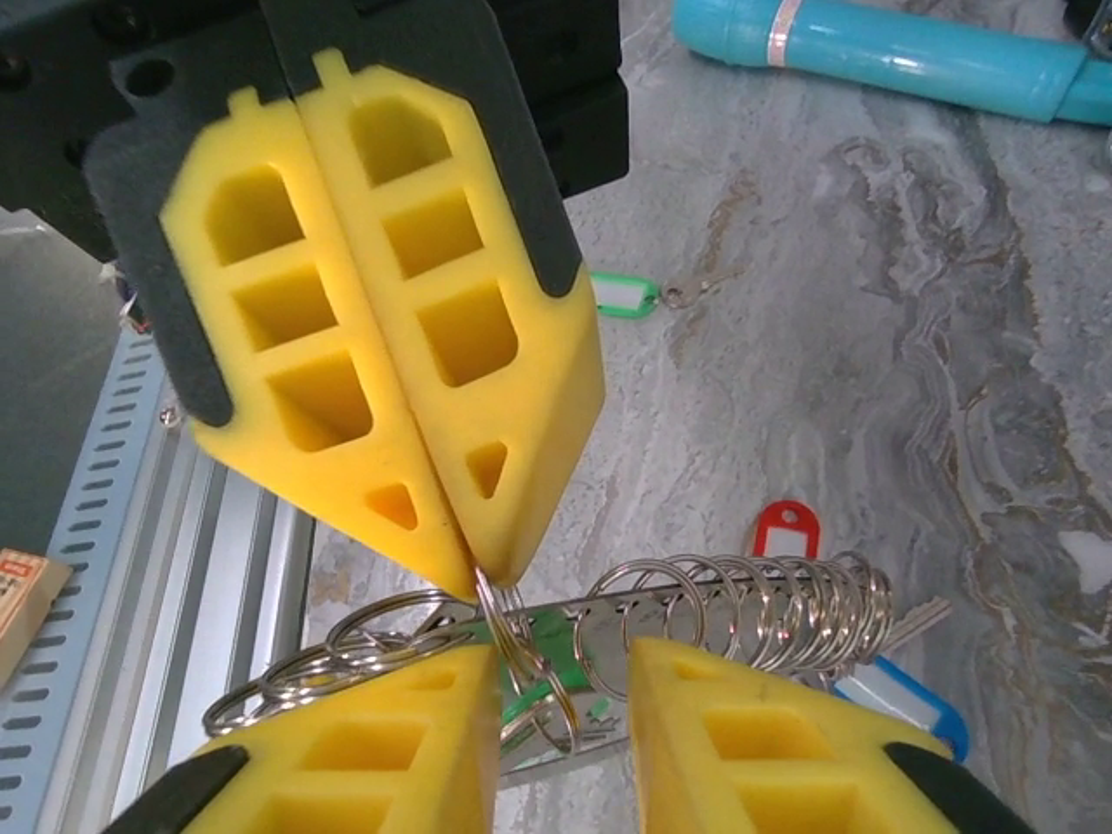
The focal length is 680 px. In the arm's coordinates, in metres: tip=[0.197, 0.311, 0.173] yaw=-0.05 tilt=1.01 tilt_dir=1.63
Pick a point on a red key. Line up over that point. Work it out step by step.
Red key: pixel (786, 522)
Going straight down, the gripper lands at: (646, 771)
Error right in the image ≈ 0.059 m
Error up in the image ≈ 0.082 m
Image right, in the arm's axes = (cos(yaw), sin(yaw)) = (cos(-0.05), sin(-0.05)) = (0.999, -0.050)
Image up, in the arm's axes = (-sin(yaw), cos(yaw)) = (0.050, 0.999)
Move = error right × image right + error up × image up = 0.059 × (0.999, -0.050) + 0.082 × (0.050, 0.999) = (0.063, 0.079) m
Target = tip + move = (0.197, 0.311) + (0.063, 0.079) = (0.260, 0.390) m
Length of the move = √(0.063² + 0.079²) = 0.101 m
Already lined up (within 0.02 m)? 0.101 ≥ 0.02, so no
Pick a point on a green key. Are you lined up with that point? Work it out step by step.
Green key: pixel (621, 292)
Going straight down, the gripper lands at: (646, 771)
Error right in the image ≈ 0.005 m (as if seen from straight overhead; perspective puts the point's pixel left of the landing spot)
Error up in the image ≈ 0.202 m
Image right, in the arm's axes = (cos(yaw), sin(yaw)) = (cos(-0.05), sin(-0.05)) = (0.999, -0.050)
Image up, in the arm's axes = (-sin(yaw), cos(yaw)) = (0.050, 0.999)
Move = error right × image right + error up × image up = 0.005 × (0.999, -0.050) + 0.202 × (0.050, 0.999) = (0.015, 0.202) m
Target = tip + move = (0.197, 0.311) + (0.015, 0.202) = (0.212, 0.513) m
Length of the move = √(0.015² + 0.202²) = 0.203 m
Lined up (within 0.02 m)? 0.203 ≥ 0.02, so no
